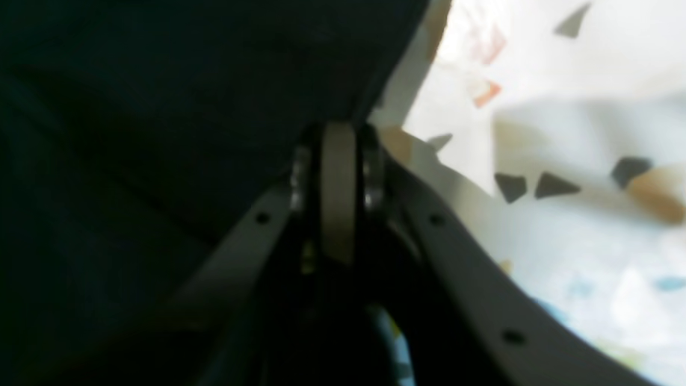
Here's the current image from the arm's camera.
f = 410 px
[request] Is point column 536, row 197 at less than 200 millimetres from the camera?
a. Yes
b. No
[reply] a
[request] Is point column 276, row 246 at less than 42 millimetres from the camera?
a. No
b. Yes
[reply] a
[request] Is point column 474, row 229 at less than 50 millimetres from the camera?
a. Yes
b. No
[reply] b
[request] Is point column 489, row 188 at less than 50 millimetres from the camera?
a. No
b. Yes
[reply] a
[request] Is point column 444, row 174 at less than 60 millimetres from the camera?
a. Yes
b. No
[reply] b
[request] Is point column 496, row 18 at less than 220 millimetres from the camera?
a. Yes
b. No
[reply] a
